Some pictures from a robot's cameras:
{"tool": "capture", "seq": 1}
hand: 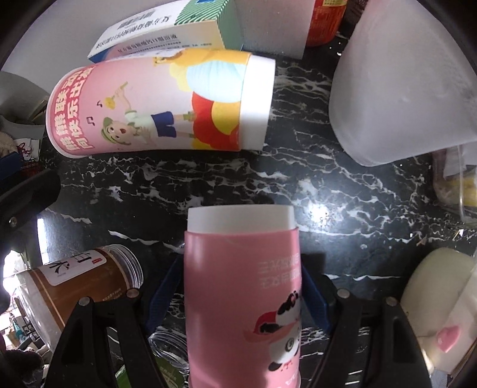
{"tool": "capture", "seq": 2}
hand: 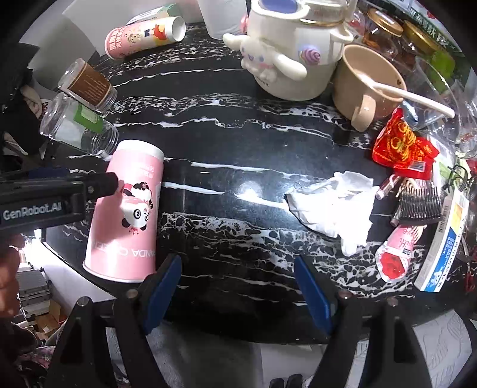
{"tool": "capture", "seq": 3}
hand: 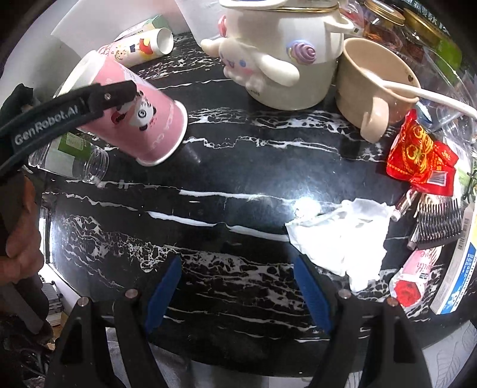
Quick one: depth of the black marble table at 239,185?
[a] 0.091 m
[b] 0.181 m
[b]
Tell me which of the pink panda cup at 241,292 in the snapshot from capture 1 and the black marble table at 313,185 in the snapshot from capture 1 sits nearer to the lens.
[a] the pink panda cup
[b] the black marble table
[a]
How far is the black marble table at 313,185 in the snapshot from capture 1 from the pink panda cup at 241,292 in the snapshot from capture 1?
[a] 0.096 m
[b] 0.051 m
[a]
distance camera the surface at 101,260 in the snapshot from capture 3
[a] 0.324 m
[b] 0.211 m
[b]
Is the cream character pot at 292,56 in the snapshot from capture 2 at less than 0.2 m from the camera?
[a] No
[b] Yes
[b]
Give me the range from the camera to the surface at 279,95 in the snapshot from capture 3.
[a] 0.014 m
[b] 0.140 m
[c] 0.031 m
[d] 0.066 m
[b]
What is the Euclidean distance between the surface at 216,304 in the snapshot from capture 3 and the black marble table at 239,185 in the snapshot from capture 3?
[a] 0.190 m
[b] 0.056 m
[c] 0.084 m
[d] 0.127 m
[d]
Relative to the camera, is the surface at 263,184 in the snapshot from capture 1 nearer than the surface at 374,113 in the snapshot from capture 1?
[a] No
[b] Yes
[a]
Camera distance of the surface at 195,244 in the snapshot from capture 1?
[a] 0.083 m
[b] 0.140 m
[a]
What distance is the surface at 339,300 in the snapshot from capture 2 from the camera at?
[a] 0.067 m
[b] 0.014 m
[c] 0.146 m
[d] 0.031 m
[a]
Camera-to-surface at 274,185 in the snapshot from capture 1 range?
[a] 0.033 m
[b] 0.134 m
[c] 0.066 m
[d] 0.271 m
[b]
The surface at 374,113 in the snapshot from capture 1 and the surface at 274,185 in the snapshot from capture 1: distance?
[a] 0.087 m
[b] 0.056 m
[a]
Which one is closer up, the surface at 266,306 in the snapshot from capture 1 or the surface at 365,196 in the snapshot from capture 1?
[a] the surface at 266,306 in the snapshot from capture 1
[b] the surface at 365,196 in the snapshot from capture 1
[a]
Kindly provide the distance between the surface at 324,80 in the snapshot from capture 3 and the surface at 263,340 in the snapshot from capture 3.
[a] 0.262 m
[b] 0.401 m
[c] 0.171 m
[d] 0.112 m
[a]
